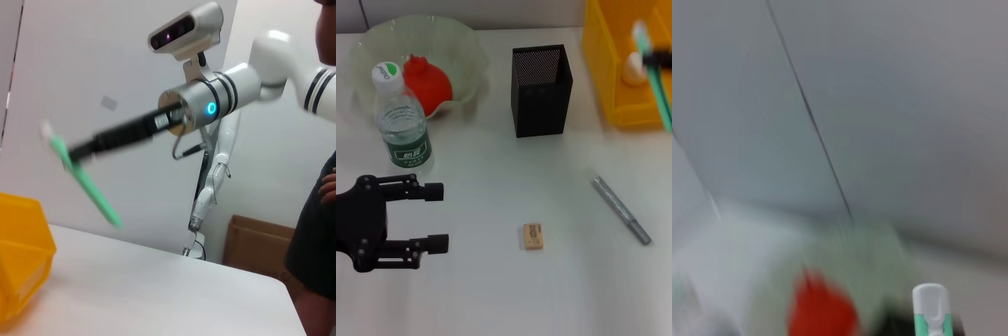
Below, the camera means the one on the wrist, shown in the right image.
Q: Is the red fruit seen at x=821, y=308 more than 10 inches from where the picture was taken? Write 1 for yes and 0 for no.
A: 1
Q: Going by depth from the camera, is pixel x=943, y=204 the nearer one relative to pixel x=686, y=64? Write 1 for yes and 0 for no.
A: 1
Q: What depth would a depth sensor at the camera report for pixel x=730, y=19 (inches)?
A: 24.2
